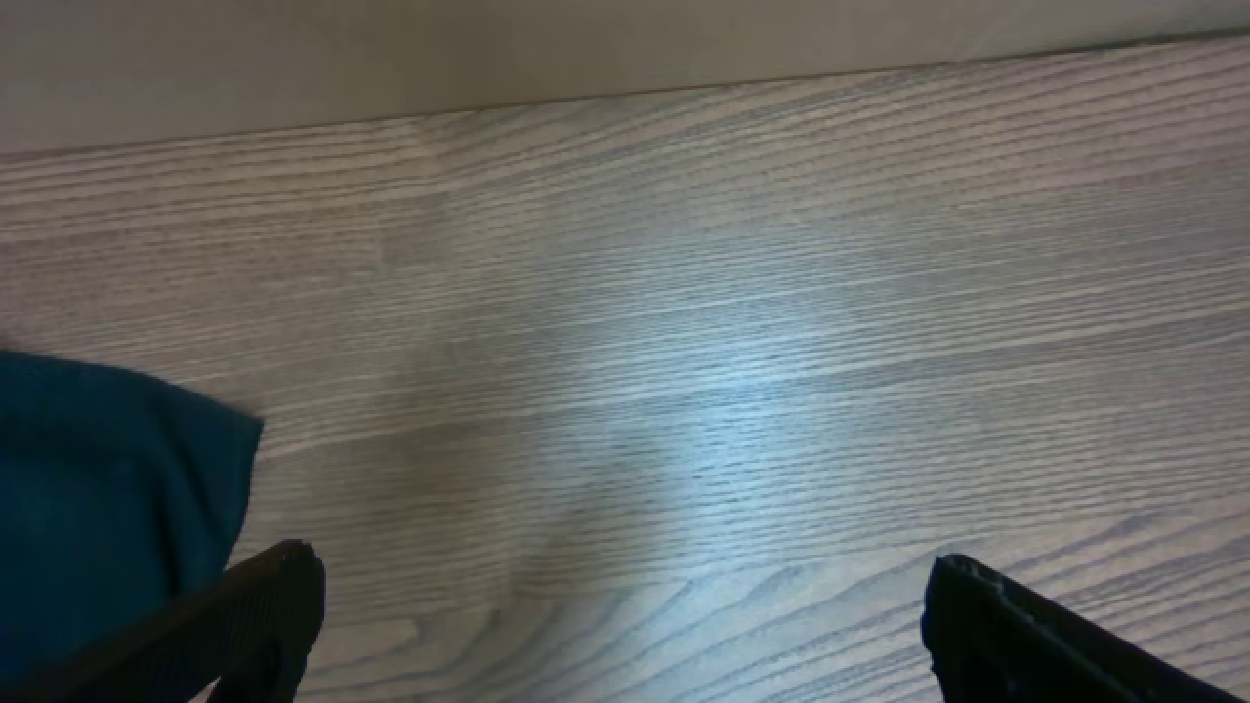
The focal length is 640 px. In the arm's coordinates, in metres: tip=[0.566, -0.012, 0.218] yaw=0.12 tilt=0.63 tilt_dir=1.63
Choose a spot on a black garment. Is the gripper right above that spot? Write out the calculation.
Black garment: pixel (127, 452)
Going straight down, the gripper lands at: (600, 496)
Offset right in the image ≈ -0.222 m
Offset up in the image ≈ 0.018 m
Image right, in the arm's axes = (cos(yaw), sin(yaw)) = (cos(0.12), sin(0.12)) = (0.993, 0.120)
Image up, in the arm's axes = (-sin(yaw), cos(yaw)) = (-0.120, 0.993)
Move = offset right × image right + offset up × image up = -0.222 × (0.993, 0.120) + 0.018 × (-0.120, 0.993) = (-0.223, -0.009) m
Target = tip + move = (0.566, -0.012) + (-0.223, -0.009) = (0.343, -0.021) m
Length of the move = √((-0.223)² + (-0.009)²) = 0.223 m
Lined up (within 0.02 m)? 0.223 ≥ 0.02, so no
